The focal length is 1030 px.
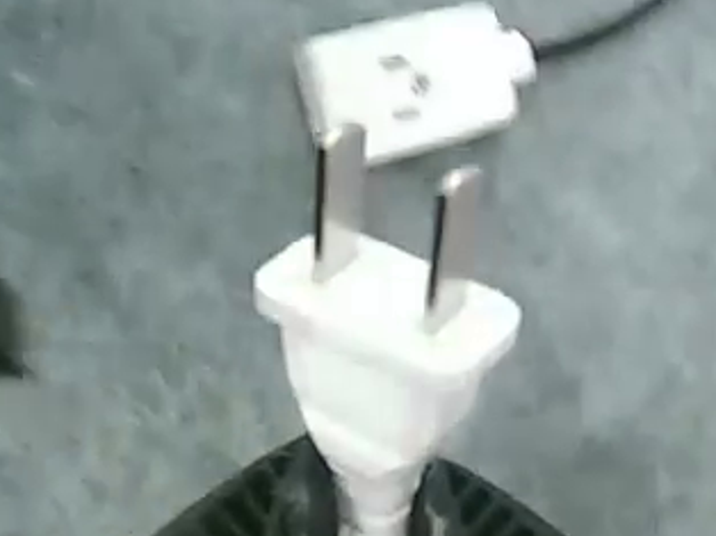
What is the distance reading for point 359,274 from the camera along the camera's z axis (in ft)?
0.35

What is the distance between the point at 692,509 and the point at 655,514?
1.2cm

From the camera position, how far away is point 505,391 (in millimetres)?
278

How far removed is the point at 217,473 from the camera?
0.26 m

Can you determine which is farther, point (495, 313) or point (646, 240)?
point (646, 240)

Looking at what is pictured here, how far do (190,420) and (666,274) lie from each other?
0.453ft

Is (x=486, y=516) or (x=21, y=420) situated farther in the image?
(x=21, y=420)

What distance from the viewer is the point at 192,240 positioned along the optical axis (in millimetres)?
258

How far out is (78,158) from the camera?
25.1cm

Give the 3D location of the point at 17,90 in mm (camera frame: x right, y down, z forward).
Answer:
(-78, -41, 248)

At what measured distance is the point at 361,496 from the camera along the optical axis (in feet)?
0.39

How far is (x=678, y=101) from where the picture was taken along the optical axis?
0.29 meters

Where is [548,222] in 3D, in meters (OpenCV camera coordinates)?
(0.052, -0.013, 0.279)

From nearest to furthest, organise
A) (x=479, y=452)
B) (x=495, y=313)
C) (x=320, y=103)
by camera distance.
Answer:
1. (x=495, y=313)
2. (x=320, y=103)
3. (x=479, y=452)

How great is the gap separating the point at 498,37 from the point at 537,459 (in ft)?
0.38

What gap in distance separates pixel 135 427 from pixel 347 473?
15.1 centimetres

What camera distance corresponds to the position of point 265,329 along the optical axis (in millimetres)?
263

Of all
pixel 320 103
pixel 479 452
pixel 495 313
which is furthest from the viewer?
pixel 479 452

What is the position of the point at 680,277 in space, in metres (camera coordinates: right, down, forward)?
(0.093, 0.002, 0.289)

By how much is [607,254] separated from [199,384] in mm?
117

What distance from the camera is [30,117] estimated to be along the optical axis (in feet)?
0.82
